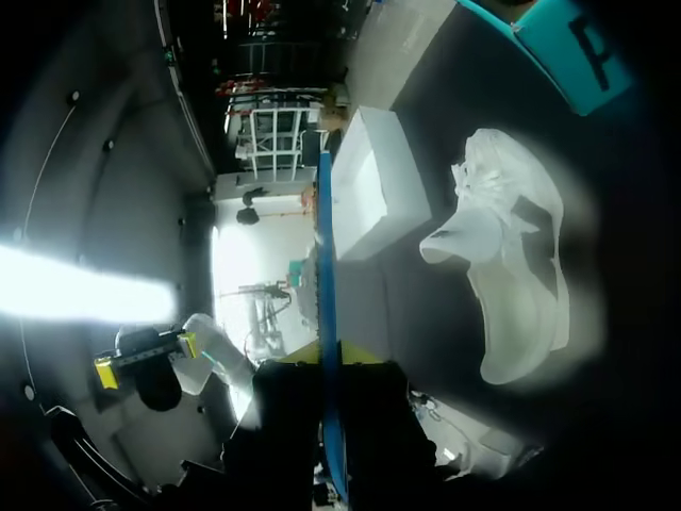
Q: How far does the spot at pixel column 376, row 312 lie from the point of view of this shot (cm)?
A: 70.6 centimeters.
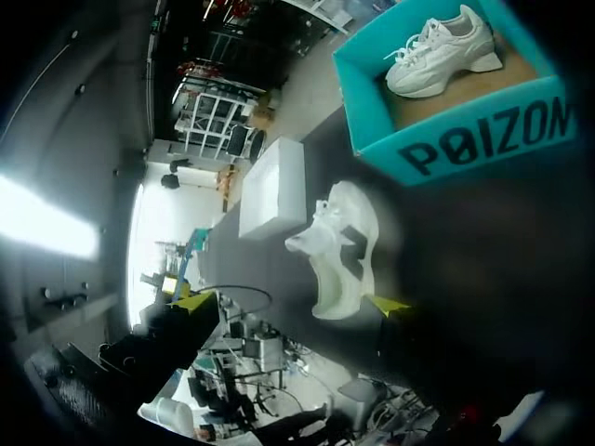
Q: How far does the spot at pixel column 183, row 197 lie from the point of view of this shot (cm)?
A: 432.2 centimeters.
